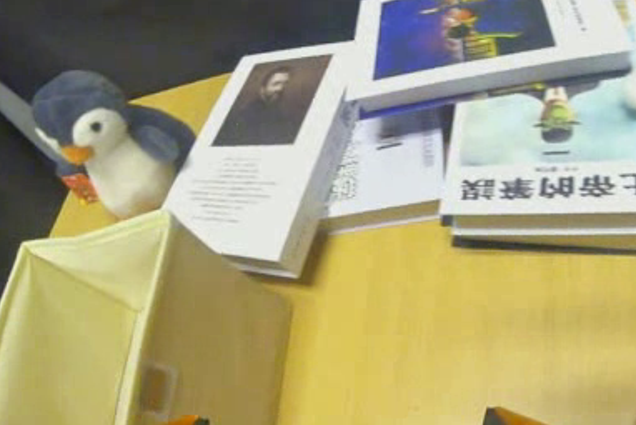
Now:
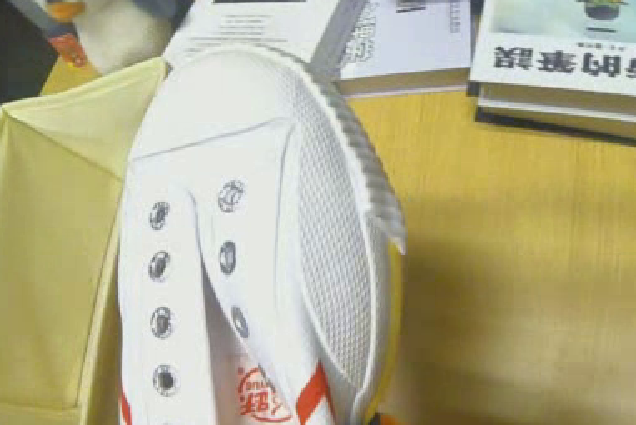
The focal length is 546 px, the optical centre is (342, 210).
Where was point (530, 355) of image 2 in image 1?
out of view
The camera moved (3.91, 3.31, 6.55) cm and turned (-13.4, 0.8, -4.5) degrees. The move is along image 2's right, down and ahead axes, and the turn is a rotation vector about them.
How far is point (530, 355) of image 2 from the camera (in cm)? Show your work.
Match in image 1: out of view, so can't triangulate
Depth by eye ≈ 28.0 cm
